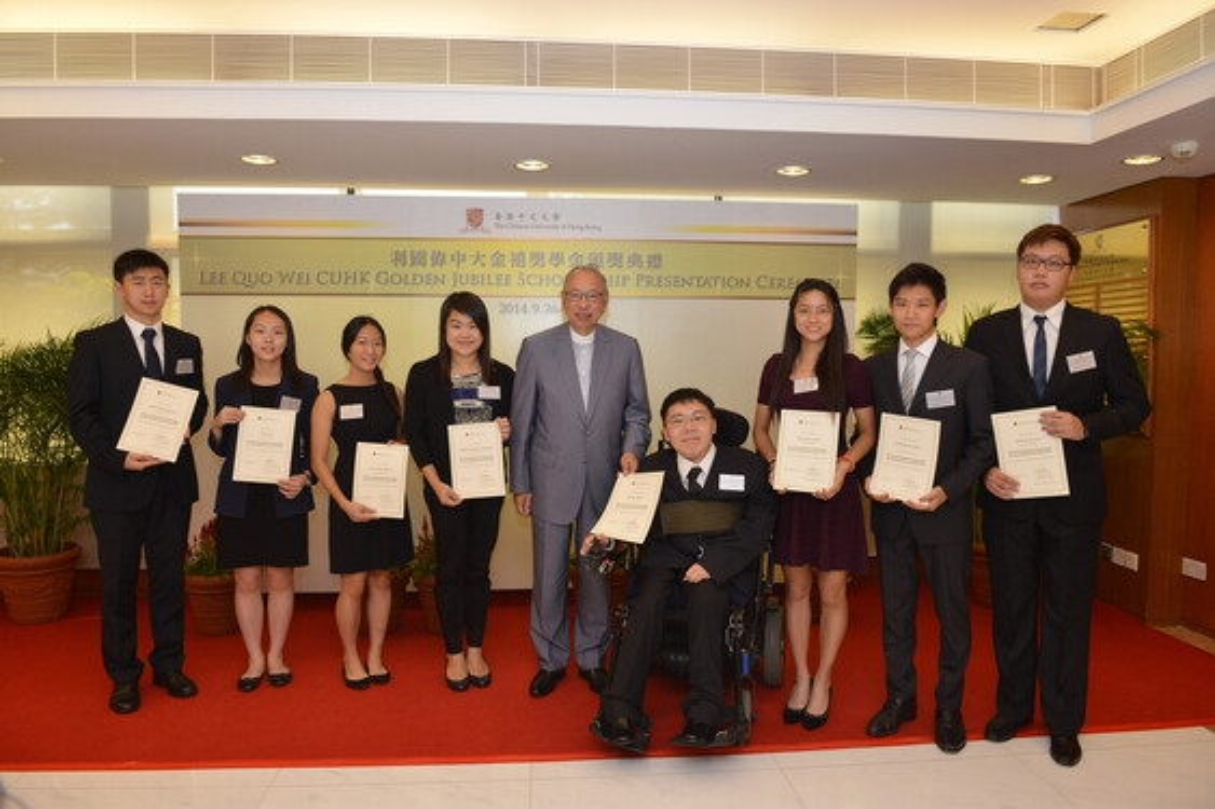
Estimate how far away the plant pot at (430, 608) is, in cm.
482.0
